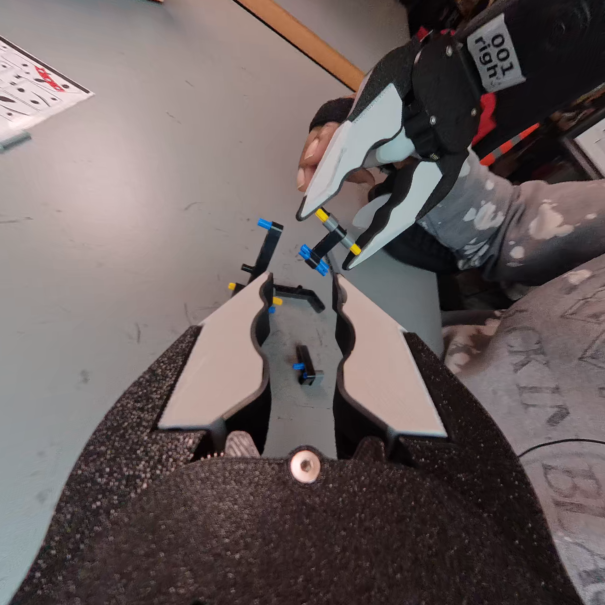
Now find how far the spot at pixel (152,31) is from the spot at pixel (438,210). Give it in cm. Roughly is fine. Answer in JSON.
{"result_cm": 42}
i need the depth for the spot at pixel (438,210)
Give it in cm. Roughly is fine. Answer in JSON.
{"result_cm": 32}
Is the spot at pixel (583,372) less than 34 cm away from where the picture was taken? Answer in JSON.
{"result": true}
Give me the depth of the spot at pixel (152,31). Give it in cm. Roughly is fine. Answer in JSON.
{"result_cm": 31}
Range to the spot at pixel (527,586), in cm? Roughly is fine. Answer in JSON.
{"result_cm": 4}
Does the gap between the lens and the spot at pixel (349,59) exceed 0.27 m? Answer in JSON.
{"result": true}
